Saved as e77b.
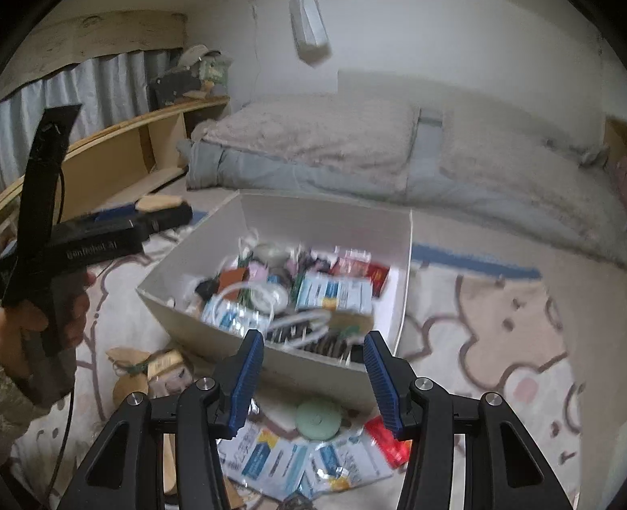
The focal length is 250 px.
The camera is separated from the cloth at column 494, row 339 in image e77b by 29 cm.
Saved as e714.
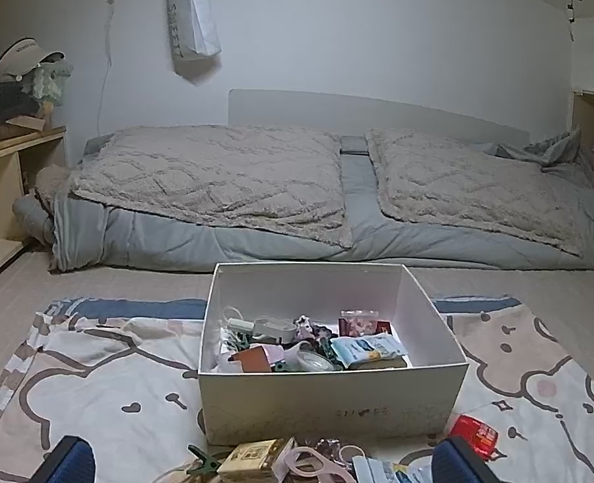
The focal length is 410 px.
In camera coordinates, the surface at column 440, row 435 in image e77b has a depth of 4 cm.
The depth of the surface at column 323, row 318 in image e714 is 67 cm.
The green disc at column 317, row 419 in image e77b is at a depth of 23 cm.
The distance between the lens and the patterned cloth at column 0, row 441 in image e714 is 34 cm.
